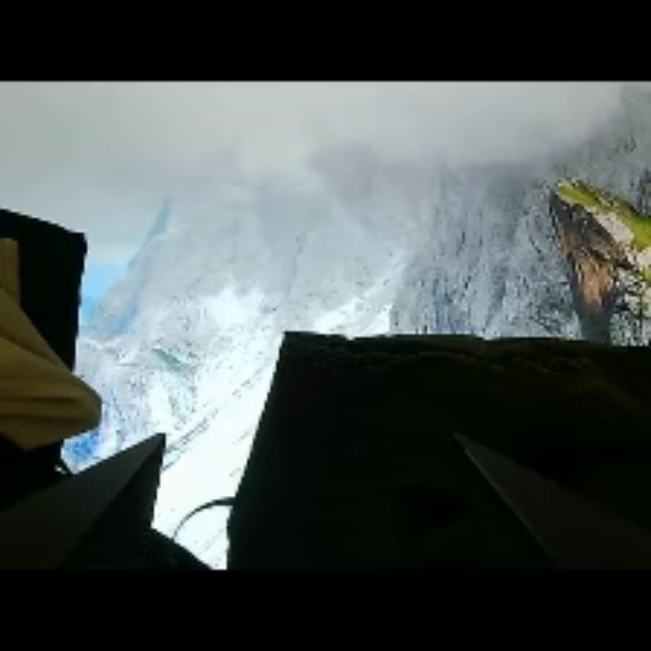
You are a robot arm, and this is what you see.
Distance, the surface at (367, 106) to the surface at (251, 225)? Roughly 0.143m in a straight line.
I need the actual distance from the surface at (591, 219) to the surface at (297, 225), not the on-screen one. The distance is about 0.230m.
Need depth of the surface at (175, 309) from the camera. Close to 0.532m.
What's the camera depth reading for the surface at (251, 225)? I'd say 0.563m.
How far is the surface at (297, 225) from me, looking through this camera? About 0.559m from the camera.
